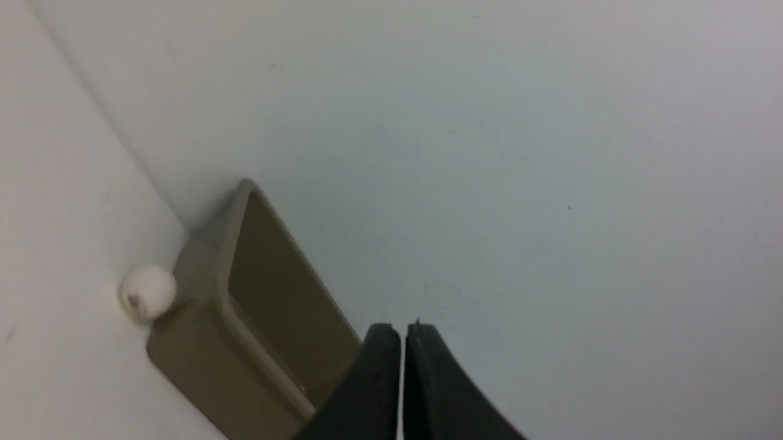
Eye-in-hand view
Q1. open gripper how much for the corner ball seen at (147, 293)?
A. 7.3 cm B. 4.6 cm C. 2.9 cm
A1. B. 4.6 cm

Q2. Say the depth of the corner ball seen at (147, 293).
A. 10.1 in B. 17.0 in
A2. B. 17.0 in

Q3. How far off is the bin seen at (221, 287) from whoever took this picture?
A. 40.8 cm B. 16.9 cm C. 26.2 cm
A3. A. 40.8 cm

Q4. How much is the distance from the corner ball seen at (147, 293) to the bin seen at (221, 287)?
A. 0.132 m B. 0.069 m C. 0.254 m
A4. B. 0.069 m

